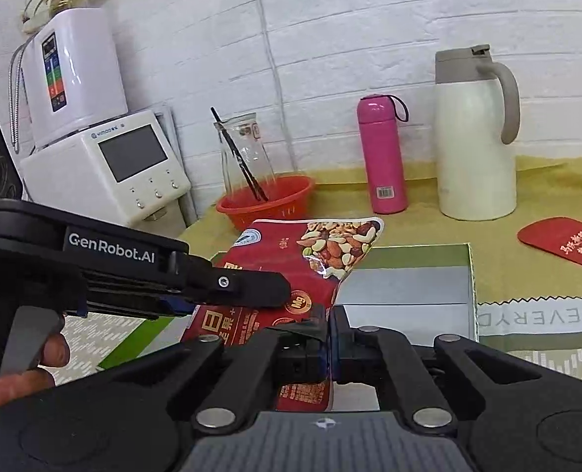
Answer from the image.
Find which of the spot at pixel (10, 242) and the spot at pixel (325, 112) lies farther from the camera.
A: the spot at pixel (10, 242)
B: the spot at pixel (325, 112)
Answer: B
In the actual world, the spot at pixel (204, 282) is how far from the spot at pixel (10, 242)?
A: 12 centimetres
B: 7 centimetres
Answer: B
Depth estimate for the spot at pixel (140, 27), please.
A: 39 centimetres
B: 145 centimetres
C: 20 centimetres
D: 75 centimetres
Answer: D
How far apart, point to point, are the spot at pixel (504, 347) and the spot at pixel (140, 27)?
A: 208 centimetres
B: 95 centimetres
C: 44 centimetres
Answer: B
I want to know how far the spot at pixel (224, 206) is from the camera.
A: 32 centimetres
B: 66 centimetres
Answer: B
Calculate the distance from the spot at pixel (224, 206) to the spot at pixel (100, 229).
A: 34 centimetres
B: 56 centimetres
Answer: B
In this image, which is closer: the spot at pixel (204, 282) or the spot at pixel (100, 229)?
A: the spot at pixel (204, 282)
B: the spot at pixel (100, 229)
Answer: B
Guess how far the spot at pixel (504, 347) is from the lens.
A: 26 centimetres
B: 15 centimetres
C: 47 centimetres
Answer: A
